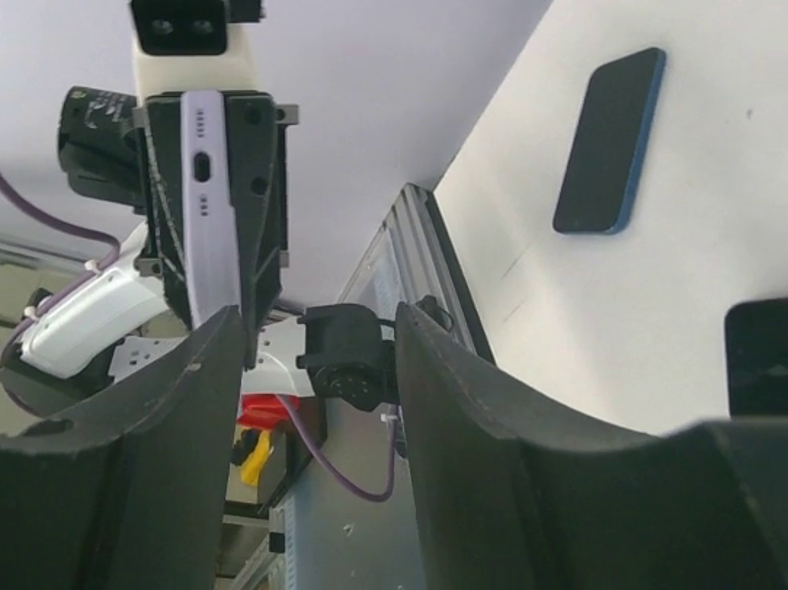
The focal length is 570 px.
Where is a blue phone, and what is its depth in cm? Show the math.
Pixel: (606, 140)
Edge pixels: (587, 232), (634, 52)
Size in pixels = sqrt((634 - 587)^2 + (232 - 52)^2) = 186 px
Physical size: about 14.5 cm
Depth = focal length * physical size / size in pixels = 570 * 14.5 / 186 = 44.4 cm
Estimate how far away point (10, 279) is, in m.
0.851
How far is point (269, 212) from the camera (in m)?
0.266
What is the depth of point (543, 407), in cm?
8.0
